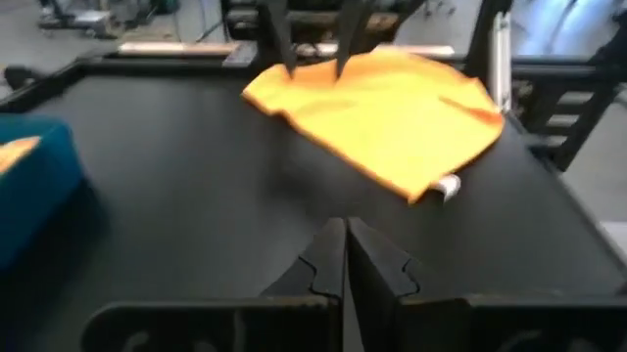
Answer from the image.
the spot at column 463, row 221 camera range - 11.9 inches
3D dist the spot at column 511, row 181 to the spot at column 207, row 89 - 18.5 inches
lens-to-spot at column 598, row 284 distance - 9.7 inches
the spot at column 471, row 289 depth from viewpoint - 9.6 inches
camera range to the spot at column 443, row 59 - 23.0 inches
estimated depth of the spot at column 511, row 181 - 13.7 inches
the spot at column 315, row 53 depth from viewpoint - 22.2 inches
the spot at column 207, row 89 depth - 21.1 inches
